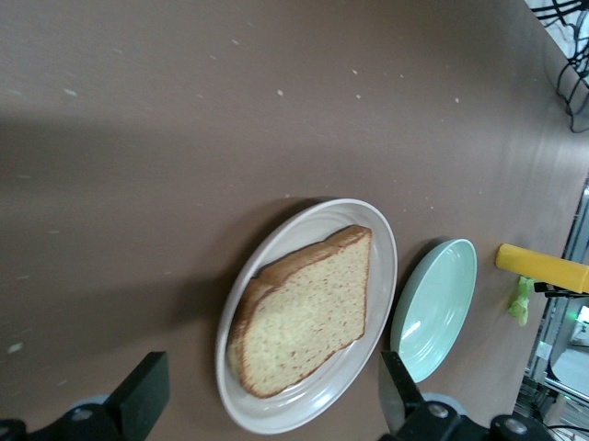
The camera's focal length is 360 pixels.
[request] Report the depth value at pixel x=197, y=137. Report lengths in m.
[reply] I'd say 0.206 m.
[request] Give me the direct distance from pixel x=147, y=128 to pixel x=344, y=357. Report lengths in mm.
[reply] It's about 284 mm.
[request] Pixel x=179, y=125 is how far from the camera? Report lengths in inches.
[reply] The depth is 7.7 in.
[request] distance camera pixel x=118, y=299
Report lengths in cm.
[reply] About 19.7 cm.
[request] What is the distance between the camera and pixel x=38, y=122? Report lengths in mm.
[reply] The camera is 154 mm from pixel x=38, y=122.
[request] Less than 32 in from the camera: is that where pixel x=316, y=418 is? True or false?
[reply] true
